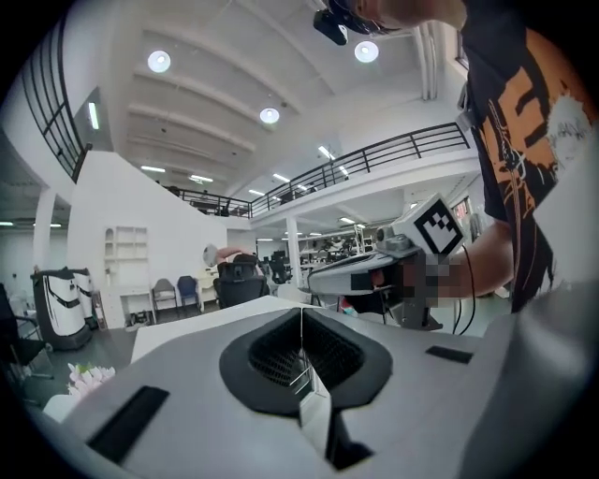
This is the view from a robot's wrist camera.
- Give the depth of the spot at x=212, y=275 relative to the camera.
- 3.133 metres
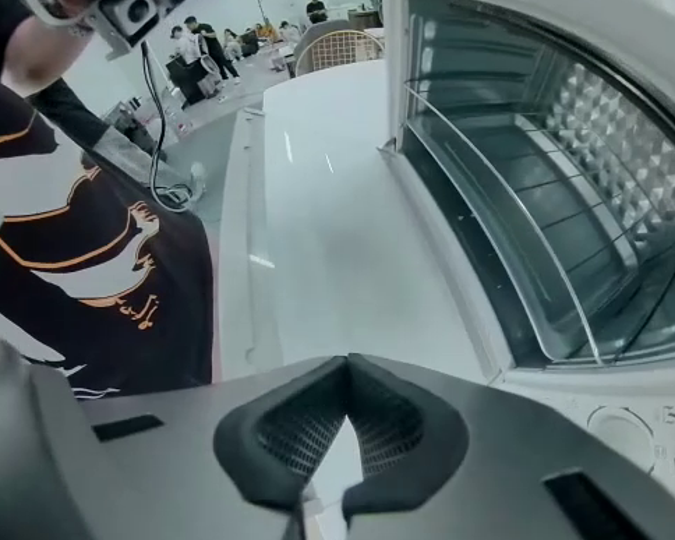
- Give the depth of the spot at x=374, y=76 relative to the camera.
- 0.460 metres
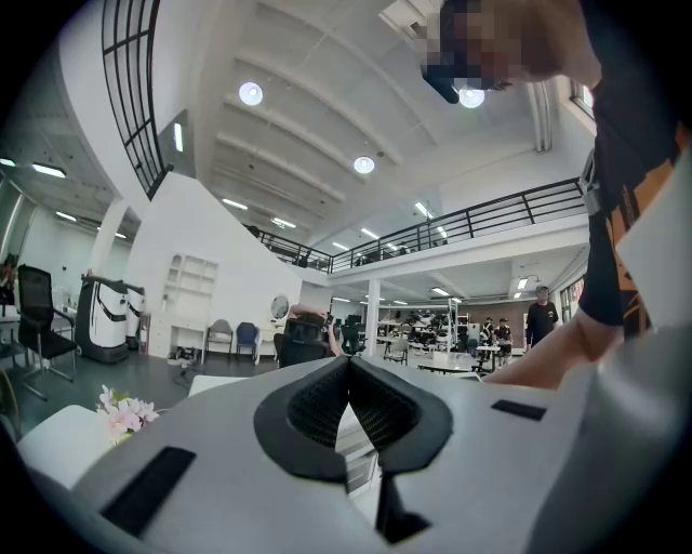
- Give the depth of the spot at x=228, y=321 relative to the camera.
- 2.757 metres
